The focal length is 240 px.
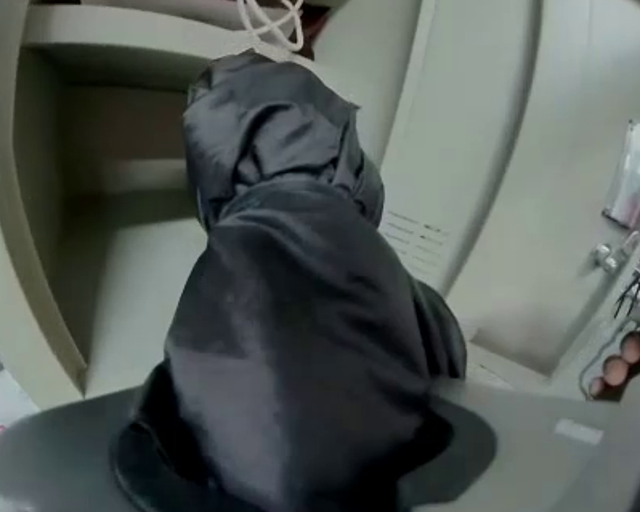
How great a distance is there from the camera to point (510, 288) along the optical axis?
19.0cm

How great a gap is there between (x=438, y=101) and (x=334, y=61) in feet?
0.435

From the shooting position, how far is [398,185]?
218mm

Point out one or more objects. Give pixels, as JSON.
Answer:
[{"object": "black folded umbrella", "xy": [295, 320]}, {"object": "open door", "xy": [552, 159]}]

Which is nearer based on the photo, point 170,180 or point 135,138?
point 135,138

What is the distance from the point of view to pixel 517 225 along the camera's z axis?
0.171m

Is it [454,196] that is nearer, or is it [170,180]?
[454,196]

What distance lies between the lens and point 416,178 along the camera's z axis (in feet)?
0.685

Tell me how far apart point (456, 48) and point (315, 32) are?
17.4 centimetres

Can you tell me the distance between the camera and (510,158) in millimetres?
159

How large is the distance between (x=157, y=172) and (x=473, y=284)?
51.7 centimetres

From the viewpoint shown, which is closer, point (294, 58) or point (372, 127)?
point (294, 58)

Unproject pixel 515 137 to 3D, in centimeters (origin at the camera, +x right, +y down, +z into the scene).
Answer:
(15.7, -9.3, 15.2)

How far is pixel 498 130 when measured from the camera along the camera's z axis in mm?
159

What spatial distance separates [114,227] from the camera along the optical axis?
26.4cm

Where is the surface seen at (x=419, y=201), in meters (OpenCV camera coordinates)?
(0.093, -0.050, 0.213)

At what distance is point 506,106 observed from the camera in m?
0.149

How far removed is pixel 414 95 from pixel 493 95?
0.220 feet
